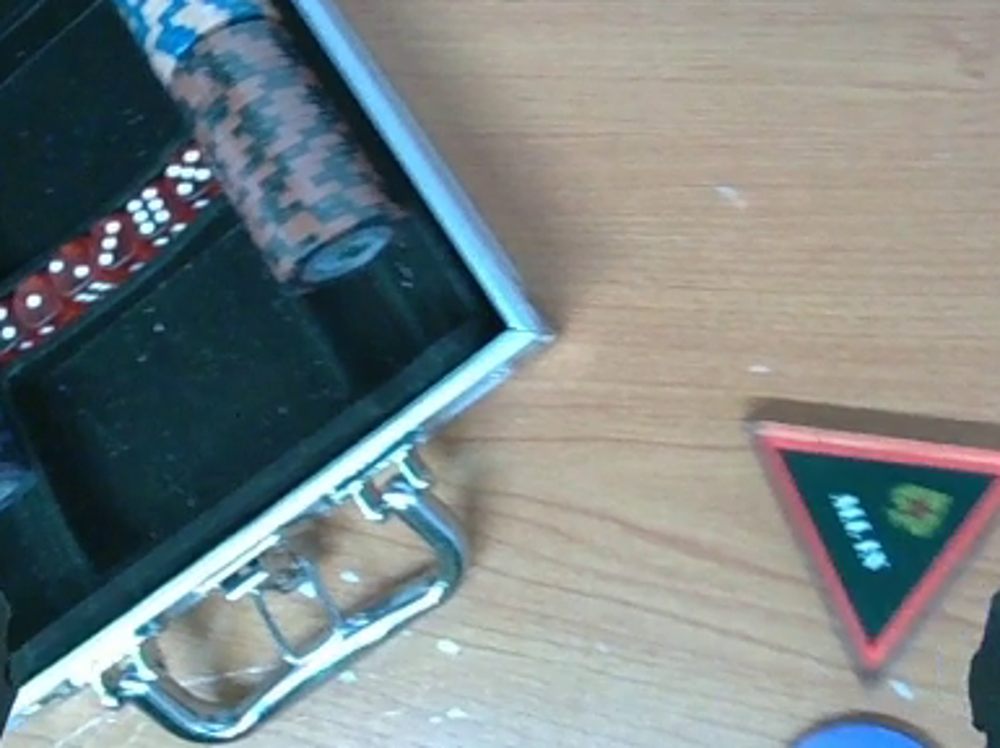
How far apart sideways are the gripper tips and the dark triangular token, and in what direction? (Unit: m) 0.095 right
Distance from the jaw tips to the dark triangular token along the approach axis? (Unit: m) 0.121
